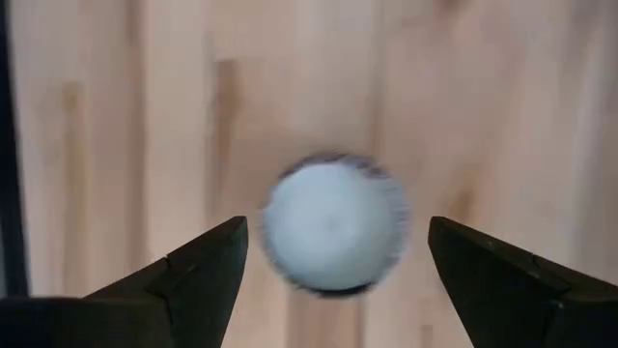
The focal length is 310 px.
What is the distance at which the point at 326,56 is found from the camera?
15.4 centimetres

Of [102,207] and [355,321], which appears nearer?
[355,321]

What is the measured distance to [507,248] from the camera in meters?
0.079

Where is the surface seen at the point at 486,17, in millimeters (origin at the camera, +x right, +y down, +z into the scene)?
(76, -70, 138)

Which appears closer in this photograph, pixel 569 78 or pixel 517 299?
pixel 517 299

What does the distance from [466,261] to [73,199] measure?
0.224 meters

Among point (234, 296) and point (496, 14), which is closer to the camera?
point (234, 296)

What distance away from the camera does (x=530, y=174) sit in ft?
0.464

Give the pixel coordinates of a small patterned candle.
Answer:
[335, 236]

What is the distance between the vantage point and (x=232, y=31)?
6.39 inches

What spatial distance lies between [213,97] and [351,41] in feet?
0.254

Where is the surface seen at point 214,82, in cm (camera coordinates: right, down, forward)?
(-5.4, -4.9, 16.8)

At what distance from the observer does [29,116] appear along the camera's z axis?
0.643 ft

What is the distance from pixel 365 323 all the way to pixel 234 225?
0.354 feet

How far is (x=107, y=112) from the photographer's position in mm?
184

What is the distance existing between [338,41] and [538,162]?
0.108m

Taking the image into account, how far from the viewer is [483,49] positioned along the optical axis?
0.140 metres

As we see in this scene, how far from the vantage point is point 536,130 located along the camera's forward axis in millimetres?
139
